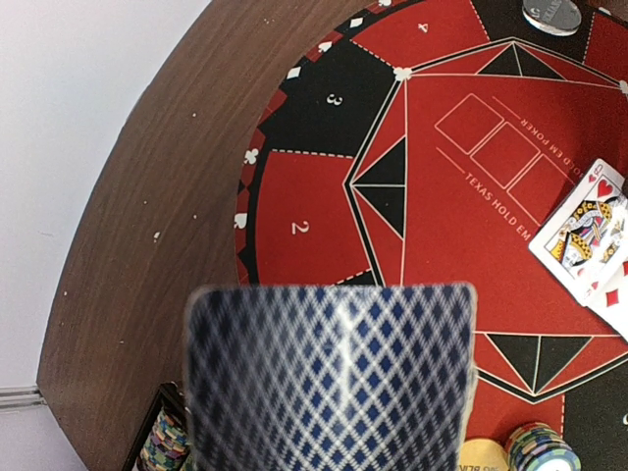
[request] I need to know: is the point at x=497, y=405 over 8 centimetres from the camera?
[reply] Yes.
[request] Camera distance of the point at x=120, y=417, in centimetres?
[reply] Around 29.3 centimetres.
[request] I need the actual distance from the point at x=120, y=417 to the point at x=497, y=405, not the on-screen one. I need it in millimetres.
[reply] My estimate is 377 millimetres.
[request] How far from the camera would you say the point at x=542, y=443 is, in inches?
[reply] I'd estimate 5.7 inches.
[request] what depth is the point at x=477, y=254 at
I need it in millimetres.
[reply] 208 millimetres from the camera.
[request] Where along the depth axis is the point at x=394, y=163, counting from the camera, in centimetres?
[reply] It's 24.0 centimetres away.
